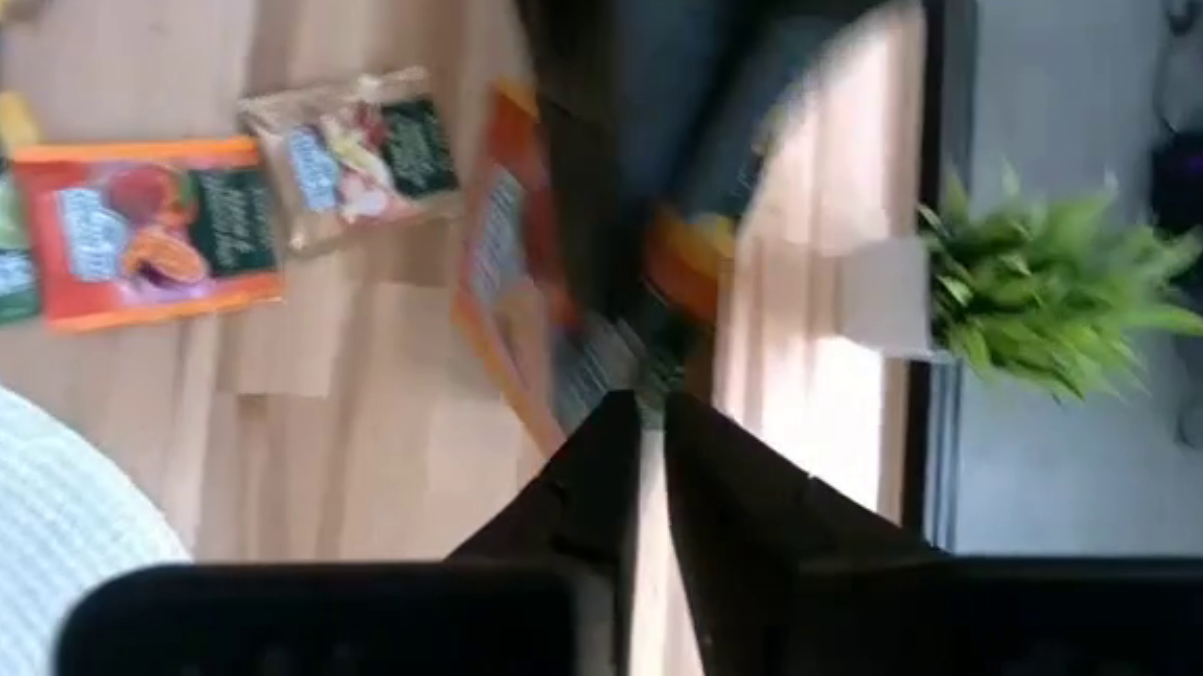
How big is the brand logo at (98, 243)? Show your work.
Physical size: about 3.3 cm
Edge pixels: (88, 189), (105, 282)
Apparent size = sqrt((105 - 88)^2 + (282 - 189)^2) = 95 px
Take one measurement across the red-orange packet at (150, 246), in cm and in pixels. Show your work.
Physical size: about 6.4 cm
Edge pixels: (135, 145), (162, 319)
Apparent size = sqrt((162 - 135)^2 + (319 - 145)^2) = 176 px
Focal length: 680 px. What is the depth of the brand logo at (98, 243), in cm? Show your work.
Distance from the camera = focal length * physical size / apparent size = 680 * 3.3 / 95 = 23.6 cm
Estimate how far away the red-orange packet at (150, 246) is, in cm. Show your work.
Distance from the camera = focal length * physical size / apparent size = 680 * 6.4 / 176 = 24.7 cm
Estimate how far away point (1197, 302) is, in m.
2.363
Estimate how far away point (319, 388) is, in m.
0.277
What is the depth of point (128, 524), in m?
0.243
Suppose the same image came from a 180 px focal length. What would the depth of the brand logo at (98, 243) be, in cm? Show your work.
Distance from the camera = focal length * physical size / apparent size = 180 * 3.3 / 95 = 6.3 cm
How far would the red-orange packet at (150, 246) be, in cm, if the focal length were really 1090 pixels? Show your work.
Distance from the camera = focal length * physical size / apparent size = 1090 * 6.4 / 176 = 39.6 cm
